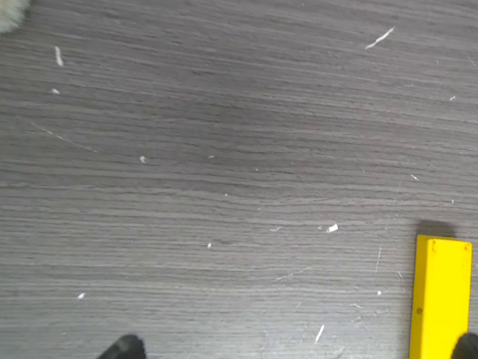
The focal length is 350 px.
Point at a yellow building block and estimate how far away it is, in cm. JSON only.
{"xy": [442, 292], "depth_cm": 20.4}
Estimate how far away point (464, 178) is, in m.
0.23
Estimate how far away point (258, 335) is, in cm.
19.9
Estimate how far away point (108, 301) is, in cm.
18.6
